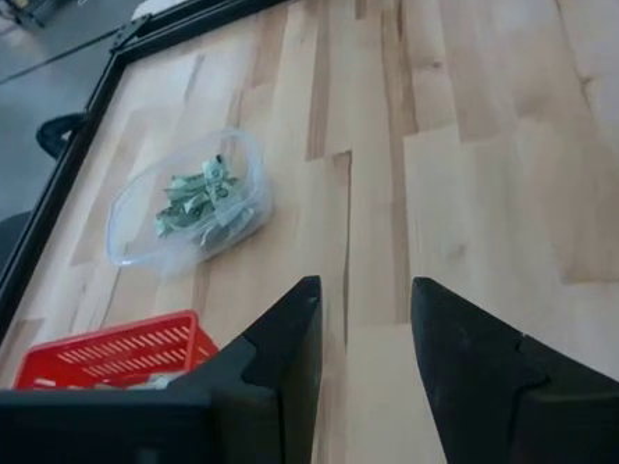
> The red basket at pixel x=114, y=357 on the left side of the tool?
yes
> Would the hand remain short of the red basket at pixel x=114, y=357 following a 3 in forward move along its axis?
yes
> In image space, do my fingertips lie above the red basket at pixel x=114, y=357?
yes
